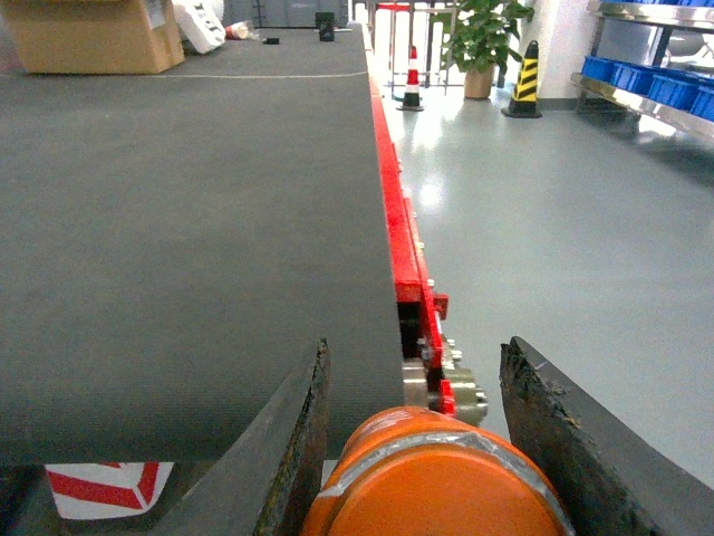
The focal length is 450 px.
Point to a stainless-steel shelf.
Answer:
[646,106]

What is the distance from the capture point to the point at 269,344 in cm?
42.0

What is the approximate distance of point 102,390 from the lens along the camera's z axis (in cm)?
37.8

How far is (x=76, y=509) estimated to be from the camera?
97.9cm

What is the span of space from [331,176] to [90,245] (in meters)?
0.380

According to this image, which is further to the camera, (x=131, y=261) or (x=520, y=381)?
(x=131, y=261)

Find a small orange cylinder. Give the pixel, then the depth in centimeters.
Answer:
(430, 475), 6.6 centimeters

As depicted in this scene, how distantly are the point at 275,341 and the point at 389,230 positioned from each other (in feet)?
0.825

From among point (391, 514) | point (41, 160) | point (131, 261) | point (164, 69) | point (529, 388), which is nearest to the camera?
point (391, 514)

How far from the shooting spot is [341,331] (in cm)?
43.2

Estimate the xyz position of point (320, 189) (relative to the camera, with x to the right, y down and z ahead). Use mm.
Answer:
(-72, -144, 725)

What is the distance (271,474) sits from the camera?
0.213 feet

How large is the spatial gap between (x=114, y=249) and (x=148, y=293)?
0.411 ft

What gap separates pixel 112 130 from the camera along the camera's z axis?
3.312 ft

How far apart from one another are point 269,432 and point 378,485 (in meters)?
0.019

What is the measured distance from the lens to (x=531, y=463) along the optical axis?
0.070m

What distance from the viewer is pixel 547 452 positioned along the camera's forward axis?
0.074 meters

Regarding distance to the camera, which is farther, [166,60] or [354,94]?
[166,60]

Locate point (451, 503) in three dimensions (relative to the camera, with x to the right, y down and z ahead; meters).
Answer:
(0.012, 0.032, 0.063)
